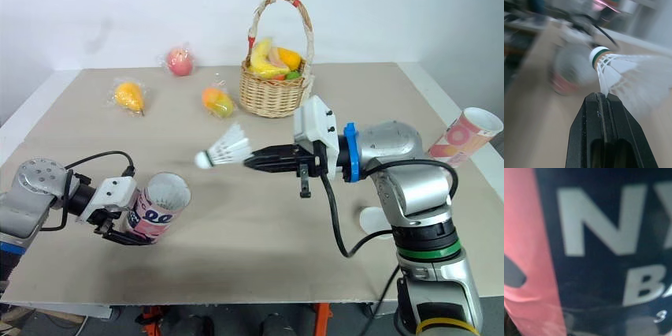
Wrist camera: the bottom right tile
Give me the depth of pixel (529, 237).
(A) 46 millimetres
(B) 98 millimetres

A

For this image, determine the depth of pixel (519, 206).
(A) 25 millimetres
(B) 43 millimetres

B

Let me know the depth of pixel (543, 172).
(A) 70 millimetres
(B) 39 millimetres

B

Work out how far pixel (543, 172) is from pixel (505, 222).

15 millimetres

How far does the camera sit from pixel (505, 222)?
(A) 16 millimetres
(B) 45 millimetres
(C) 76 millimetres
(D) 27 millimetres

B

Estimate the true distance between pixel (519, 206) and pixel (529, 237).

8 millimetres

